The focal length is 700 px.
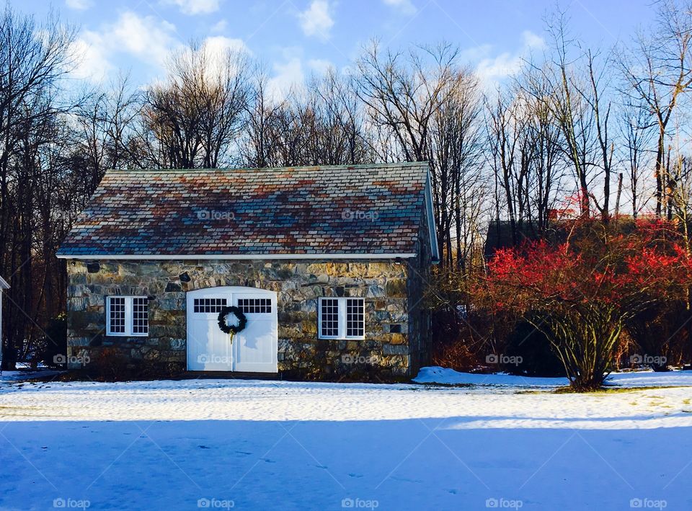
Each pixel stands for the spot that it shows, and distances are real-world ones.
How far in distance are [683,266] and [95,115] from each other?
91.2 feet

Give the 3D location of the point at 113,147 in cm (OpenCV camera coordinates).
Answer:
(-1155, -537, 3497)

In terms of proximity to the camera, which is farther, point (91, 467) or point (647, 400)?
point (647, 400)

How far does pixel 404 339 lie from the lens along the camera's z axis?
1838 centimetres

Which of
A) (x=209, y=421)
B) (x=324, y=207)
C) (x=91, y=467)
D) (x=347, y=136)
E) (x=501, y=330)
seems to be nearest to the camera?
(x=91, y=467)

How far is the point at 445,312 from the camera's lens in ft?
85.0

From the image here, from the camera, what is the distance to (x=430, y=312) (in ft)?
77.5

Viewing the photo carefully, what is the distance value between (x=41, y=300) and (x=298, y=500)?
84.1 feet

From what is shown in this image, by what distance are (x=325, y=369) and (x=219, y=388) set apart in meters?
3.39

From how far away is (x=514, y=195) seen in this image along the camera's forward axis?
3438 cm

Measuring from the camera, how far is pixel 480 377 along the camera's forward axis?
67.5 ft

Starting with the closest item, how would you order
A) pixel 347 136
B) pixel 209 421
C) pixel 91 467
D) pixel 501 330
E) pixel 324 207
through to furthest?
pixel 91 467 < pixel 209 421 < pixel 324 207 < pixel 501 330 < pixel 347 136

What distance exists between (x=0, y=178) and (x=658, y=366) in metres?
23.5

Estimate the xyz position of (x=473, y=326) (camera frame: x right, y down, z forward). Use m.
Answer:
(4.46, 2.50, 24.70)

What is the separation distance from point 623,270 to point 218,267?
10843 millimetres

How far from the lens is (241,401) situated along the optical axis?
14.2 m

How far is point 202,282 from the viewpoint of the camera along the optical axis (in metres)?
19.3

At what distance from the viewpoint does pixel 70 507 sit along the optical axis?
26.0ft

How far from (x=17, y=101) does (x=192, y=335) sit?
1118 cm

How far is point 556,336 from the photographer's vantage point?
63.0ft

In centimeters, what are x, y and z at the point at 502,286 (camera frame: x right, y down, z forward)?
(396, 79, 1786)

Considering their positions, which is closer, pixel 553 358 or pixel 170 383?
pixel 170 383
